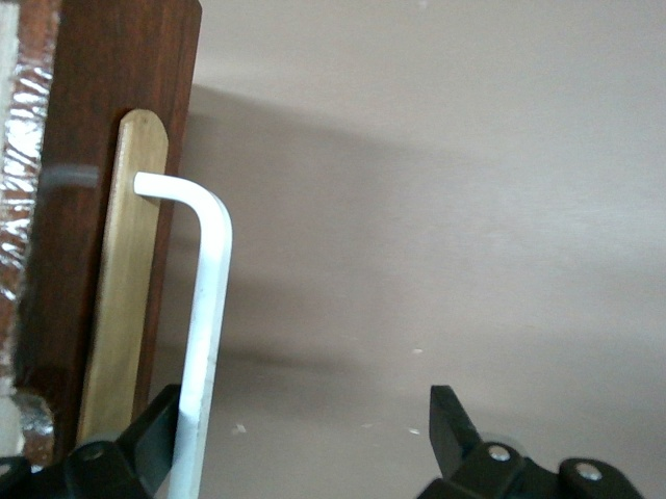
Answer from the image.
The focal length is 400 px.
closer to camera: pixel (x=573, y=82) or pixel (x=104, y=394)?
A) pixel (x=104, y=394) B) pixel (x=573, y=82)
A

Does pixel (x=479, y=30) sit beyond the 700 mm mark from the camera?
A) No B) Yes
A

what depth is pixel (x=219, y=175) at
A) 65 mm B) 136 mm C) 591 mm D) 284 mm
D

What's the camera depth reading for pixel (x=622, y=334)?
A) 90 mm B) 266 mm C) 155 mm D) 456 mm
B

Let me know the depth of pixel (x=624, y=379).
A) 394 mm B) 266 mm
B

What's the depth to pixel (x=539, y=87)?
A) 596 mm B) 182 mm C) 271 mm D) 402 mm
C

